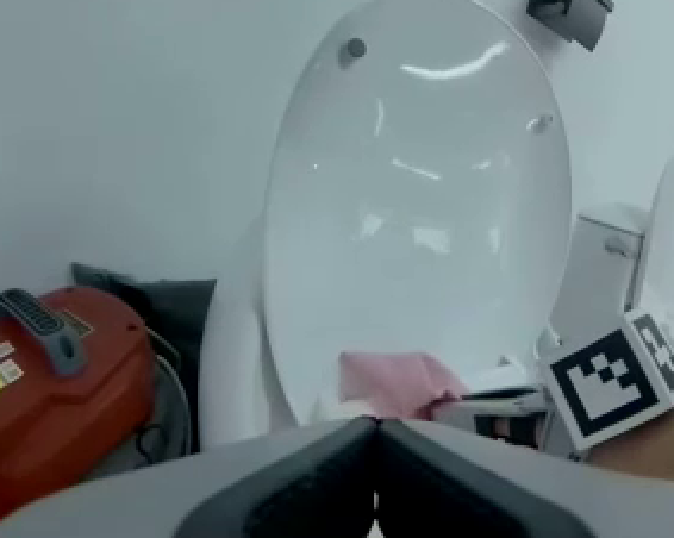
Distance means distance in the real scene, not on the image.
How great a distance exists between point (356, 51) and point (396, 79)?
0.044 metres

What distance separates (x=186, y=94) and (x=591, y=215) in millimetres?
878

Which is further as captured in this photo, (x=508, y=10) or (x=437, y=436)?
(x=508, y=10)

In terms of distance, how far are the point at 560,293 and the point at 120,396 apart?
934 mm

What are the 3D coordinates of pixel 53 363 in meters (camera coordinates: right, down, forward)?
(-0.254, 0.086, 0.278)

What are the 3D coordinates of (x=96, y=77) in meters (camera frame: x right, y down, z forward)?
(-0.359, -0.275, 0.439)

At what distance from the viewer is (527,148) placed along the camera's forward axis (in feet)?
1.166

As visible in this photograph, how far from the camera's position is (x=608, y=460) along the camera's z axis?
0.174 m

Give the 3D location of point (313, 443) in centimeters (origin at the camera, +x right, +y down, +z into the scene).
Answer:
(-0.7, 4.7, 9.2)

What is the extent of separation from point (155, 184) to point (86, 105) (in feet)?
0.524

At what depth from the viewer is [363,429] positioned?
9.9cm

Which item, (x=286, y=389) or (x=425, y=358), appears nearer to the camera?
(x=286, y=389)

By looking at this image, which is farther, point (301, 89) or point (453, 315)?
point (453, 315)

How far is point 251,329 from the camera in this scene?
0.272 meters

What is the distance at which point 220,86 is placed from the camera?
50.8 cm

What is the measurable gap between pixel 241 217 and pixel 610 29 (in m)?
1.064

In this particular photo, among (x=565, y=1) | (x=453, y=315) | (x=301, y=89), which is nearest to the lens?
(x=301, y=89)

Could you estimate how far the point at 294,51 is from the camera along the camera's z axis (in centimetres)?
51.9

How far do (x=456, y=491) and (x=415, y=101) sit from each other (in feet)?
0.967

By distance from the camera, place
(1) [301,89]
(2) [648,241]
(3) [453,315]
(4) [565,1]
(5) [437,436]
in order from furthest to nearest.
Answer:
(2) [648,241] > (4) [565,1] > (3) [453,315] > (1) [301,89] > (5) [437,436]

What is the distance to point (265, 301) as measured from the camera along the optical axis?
0.861 ft

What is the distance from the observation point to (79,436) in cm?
27.2

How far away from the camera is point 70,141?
46.3cm
